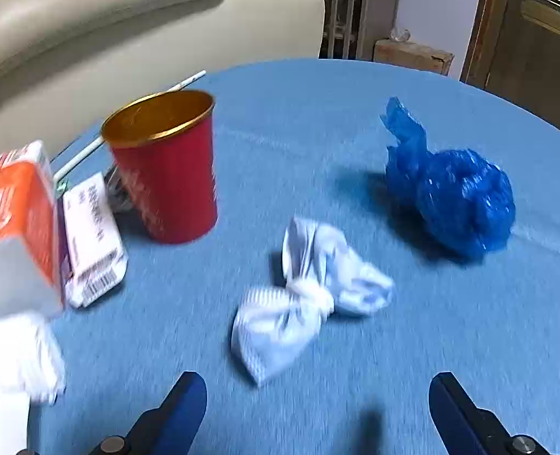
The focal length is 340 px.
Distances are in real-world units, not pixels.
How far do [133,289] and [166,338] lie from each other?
4.5cm

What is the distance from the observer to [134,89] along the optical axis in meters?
0.437

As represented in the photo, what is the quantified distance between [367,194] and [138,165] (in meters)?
0.165

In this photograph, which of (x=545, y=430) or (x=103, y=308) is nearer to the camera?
(x=545, y=430)

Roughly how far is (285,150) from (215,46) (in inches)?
14.13

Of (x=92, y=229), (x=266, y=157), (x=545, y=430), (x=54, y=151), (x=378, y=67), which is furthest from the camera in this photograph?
(x=378, y=67)

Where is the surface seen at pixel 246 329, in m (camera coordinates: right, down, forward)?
(-0.015, 0.044, 0.141)

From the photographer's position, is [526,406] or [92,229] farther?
[92,229]

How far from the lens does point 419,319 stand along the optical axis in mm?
168

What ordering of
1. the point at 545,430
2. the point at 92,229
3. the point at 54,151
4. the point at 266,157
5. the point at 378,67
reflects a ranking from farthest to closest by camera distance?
the point at 378,67 → the point at 54,151 → the point at 266,157 → the point at 92,229 → the point at 545,430

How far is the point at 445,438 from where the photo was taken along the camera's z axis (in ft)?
0.265

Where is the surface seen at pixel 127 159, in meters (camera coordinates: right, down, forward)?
(-0.082, -0.039, 0.165)

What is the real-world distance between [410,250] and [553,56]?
8.239 ft

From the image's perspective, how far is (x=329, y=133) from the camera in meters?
0.324

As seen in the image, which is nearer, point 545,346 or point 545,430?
point 545,430

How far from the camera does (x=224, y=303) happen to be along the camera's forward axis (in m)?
0.182

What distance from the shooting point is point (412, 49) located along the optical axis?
1.790 m

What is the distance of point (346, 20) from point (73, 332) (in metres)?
2.010

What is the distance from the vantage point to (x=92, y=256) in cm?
18.7

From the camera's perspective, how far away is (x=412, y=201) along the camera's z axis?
0.215 metres

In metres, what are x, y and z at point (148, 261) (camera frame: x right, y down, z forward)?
(-0.087, 0.020, 0.209)

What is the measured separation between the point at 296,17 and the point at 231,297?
0.709 m

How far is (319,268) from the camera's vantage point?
0.515 feet
